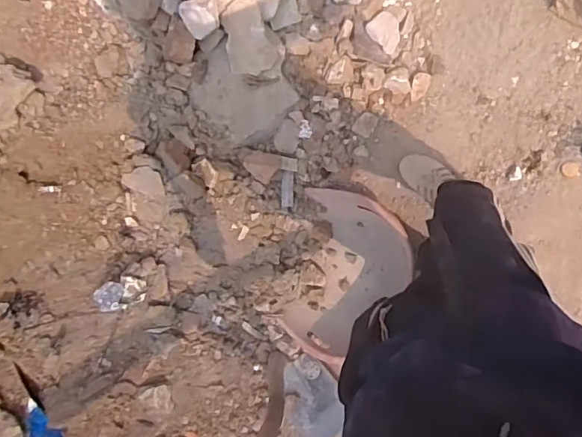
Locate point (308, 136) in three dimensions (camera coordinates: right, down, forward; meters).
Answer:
(0.055, -0.236, 1.435)

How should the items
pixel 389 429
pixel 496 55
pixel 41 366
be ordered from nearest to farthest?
1. pixel 389 429
2. pixel 496 55
3. pixel 41 366

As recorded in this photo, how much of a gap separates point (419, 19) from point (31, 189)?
1150 millimetres

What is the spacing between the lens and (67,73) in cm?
149.7

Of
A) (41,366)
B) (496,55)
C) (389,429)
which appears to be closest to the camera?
(389,429)

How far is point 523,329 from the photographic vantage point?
50.4cm

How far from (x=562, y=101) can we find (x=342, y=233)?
0.68 metres

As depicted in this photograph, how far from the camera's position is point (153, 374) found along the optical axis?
1.48 metres

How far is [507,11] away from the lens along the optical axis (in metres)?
1.25

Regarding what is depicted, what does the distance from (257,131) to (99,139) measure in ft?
1.46

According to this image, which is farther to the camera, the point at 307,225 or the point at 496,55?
the point at 307,225

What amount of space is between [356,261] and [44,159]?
921 millimetres

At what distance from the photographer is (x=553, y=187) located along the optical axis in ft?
4.17

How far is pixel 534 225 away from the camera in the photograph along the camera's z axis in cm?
129.2

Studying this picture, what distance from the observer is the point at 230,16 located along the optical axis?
4.302ft

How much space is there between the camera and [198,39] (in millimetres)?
1347

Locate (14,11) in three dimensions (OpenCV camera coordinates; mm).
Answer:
(-762, -577, 1454)

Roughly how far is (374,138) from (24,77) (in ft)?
3.12

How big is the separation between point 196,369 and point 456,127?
102.4 centimetres

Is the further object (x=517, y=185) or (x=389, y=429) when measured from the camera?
(x=517, y=185)

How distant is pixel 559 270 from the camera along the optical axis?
128.4cm

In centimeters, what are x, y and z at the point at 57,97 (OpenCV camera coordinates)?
(-65.1, -34.1, 146.3)
